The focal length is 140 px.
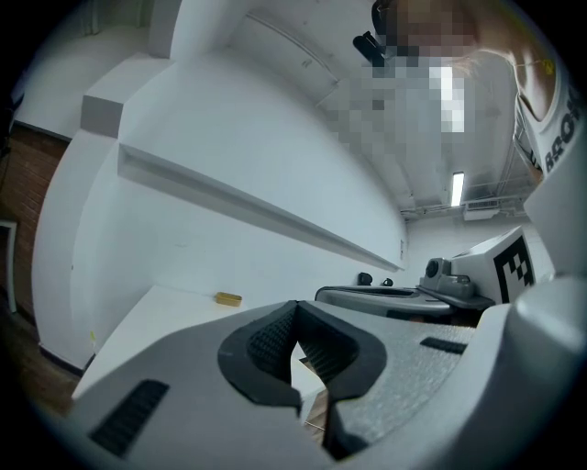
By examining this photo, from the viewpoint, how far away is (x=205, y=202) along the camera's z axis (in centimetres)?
85.7

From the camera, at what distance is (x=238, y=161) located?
85.9 centimetres

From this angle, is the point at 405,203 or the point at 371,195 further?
the point at 405,203

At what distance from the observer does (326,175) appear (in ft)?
4.760

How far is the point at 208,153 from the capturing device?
73.6 cm

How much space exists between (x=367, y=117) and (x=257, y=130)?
5.583 feet

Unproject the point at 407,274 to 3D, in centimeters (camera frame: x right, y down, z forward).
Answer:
(366.1, 134.0, 363.2)

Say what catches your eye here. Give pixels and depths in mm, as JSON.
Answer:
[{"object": "tan block", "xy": [227, 298], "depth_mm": 782}]

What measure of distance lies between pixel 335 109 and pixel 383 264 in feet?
9.962

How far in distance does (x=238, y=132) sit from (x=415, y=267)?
17.554 ft

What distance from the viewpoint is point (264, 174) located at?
3.218ft

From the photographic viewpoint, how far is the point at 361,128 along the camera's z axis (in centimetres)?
168.9

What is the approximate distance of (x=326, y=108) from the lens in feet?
5.022

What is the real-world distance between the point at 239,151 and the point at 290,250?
0.911 metres

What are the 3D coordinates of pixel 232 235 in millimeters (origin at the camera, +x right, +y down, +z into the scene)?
(-448, 14, 957)

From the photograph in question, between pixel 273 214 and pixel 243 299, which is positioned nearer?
pixel 243 299

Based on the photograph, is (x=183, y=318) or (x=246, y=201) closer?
(x=183, y=318)

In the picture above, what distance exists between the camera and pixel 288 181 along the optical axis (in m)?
1.113
